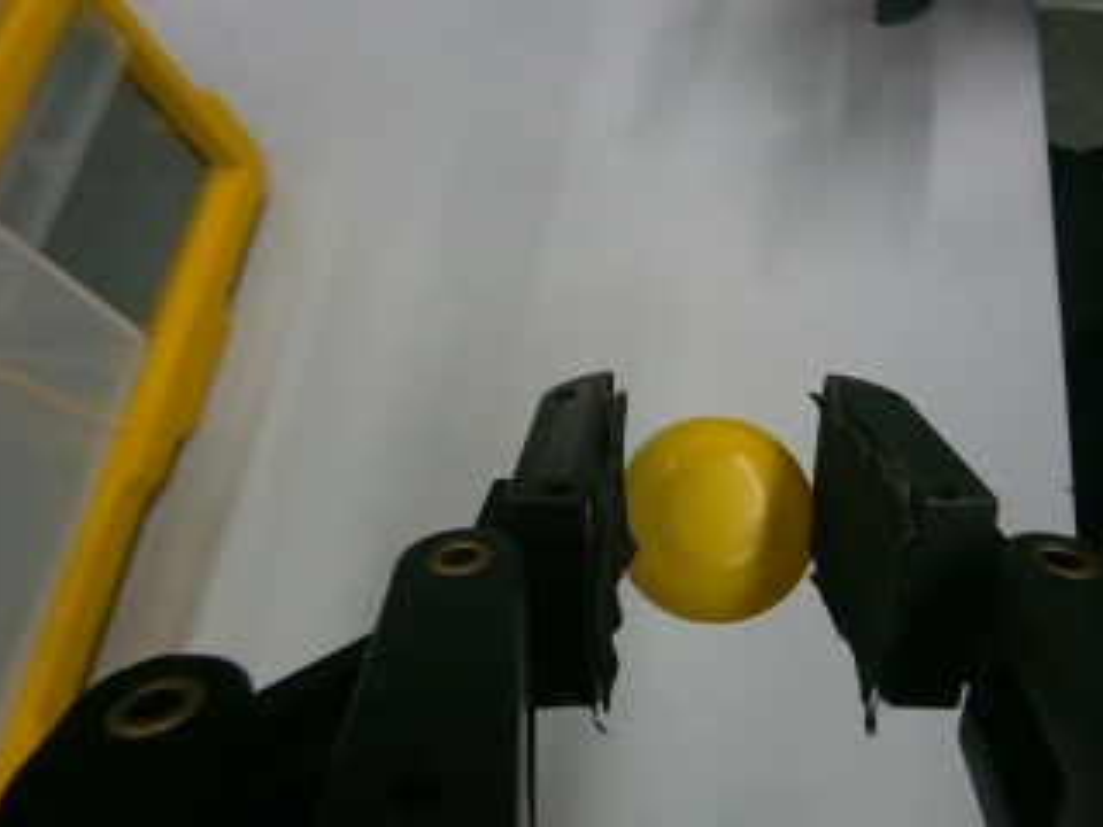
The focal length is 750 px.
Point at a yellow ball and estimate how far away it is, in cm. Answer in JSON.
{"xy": [715, 477], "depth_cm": 8.8}
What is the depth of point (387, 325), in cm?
31.3
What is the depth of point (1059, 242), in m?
0.37
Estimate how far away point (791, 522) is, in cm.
8.9
